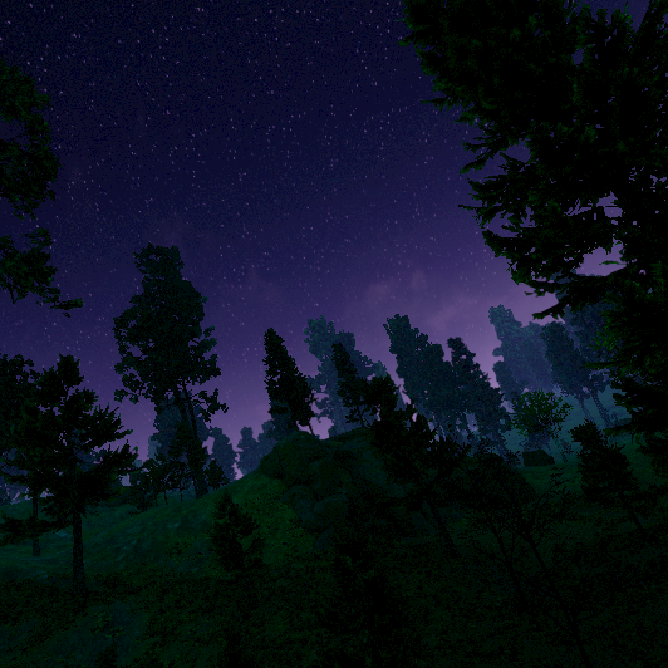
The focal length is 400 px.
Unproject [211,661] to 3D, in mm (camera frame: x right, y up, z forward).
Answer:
(-5503, -14731, 17074)

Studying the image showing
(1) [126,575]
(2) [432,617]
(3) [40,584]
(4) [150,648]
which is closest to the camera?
(2) [432,617]

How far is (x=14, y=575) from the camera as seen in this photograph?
28.6m

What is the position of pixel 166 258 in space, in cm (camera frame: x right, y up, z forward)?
(-2830, 1253, 6794)

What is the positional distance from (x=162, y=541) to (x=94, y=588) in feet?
26.2

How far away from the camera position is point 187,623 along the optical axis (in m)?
19.9

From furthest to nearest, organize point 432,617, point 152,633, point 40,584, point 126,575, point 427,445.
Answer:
1. point 126,575
2. point 40,584
3. point 427,445
4. point 152,633
5. point 432,617

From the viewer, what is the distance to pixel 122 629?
19.3 metres

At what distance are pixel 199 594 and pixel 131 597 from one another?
453cm

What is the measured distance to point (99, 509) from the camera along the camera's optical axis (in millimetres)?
67611

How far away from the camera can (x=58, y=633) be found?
758 inches

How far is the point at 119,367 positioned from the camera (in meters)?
60.7

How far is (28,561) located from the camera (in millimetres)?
32704

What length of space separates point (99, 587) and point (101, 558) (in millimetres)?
8516

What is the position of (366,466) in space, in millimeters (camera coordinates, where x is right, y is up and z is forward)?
(3020, -12727, 37601)

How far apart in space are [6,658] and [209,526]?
55.5ft

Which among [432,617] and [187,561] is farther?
[187,561]

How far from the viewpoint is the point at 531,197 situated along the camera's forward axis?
10.5 metres

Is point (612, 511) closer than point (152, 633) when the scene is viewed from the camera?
No

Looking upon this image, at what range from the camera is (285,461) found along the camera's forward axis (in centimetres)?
3743

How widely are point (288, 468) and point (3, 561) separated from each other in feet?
80.0

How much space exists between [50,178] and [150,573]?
118ft

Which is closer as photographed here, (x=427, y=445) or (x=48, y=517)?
(x=427, y=445)
